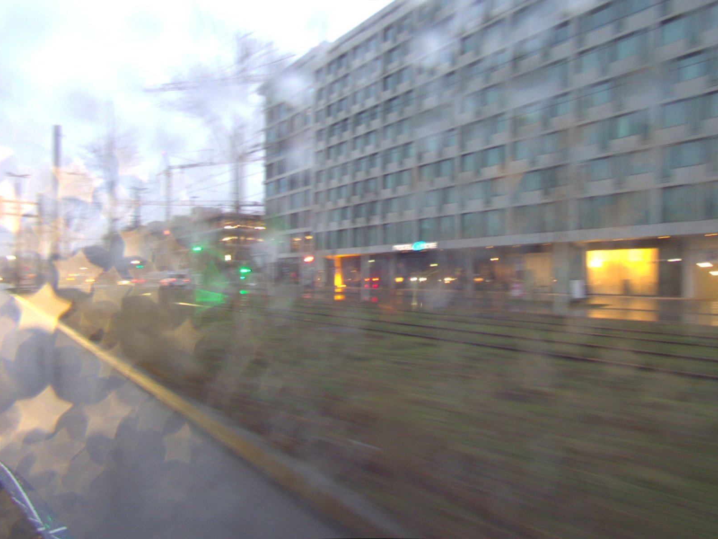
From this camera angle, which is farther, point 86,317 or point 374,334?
point 86,317

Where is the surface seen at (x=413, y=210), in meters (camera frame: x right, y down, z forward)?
(5.99, -6.21, 48.39)

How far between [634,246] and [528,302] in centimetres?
1022

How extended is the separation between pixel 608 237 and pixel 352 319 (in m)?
27.0

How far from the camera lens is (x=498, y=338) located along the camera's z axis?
895cm

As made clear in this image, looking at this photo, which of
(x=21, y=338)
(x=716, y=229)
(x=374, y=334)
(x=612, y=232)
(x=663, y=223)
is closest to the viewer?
(x=374, y=334)

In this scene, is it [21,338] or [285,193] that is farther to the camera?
[285,193]

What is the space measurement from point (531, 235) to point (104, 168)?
31.8 m

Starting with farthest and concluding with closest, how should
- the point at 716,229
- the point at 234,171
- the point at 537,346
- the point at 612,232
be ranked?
the point at 612,232, the point at 716,229, the point at 537,346, the point at 234,171

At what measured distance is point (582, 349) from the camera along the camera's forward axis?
25.0 feet

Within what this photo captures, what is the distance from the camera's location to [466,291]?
148 feet

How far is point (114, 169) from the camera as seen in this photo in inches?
589

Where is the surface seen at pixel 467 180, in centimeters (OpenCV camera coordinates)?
(1051, -828, 4264)

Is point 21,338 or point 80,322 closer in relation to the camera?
point 21,338

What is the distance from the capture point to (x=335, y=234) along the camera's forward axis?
59437mm

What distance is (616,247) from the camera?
34171 mm

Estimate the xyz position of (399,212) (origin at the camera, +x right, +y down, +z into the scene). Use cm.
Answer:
(465, -627, 5027)

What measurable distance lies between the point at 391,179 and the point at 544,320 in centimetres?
4017

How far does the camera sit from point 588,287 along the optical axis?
2756cm

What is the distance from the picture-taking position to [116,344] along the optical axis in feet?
28.0

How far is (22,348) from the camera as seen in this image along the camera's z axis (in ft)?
30.6

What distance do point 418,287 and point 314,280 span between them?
47.7 ft

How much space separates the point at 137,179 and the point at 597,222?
1219 inches
